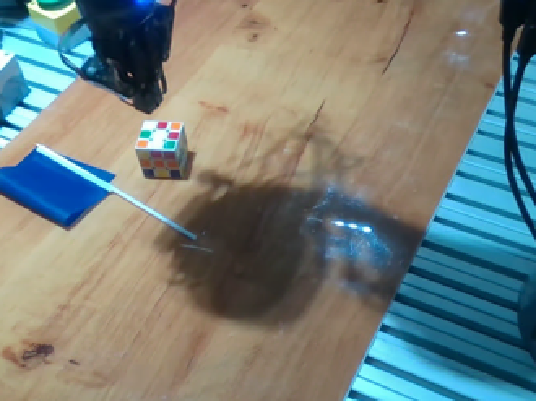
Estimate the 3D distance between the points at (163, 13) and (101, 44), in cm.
9.0
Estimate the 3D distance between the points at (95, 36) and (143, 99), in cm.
10.6
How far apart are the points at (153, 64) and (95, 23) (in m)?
0.098
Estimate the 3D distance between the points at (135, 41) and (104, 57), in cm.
3.5
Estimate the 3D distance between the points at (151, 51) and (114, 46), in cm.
5.2
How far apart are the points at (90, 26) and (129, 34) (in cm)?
4.3
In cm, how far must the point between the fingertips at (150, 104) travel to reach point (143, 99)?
2.4
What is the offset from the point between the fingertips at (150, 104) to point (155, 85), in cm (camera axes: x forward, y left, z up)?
-2.2, -1.0, 1.9
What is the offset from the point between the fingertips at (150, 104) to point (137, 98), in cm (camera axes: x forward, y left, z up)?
-3.3, 0.8, 0.3
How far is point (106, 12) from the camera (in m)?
0.701
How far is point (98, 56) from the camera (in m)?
0.741
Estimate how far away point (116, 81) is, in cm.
75.9
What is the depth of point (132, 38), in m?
0.759
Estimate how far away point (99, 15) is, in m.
0.705
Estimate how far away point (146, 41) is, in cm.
77.0
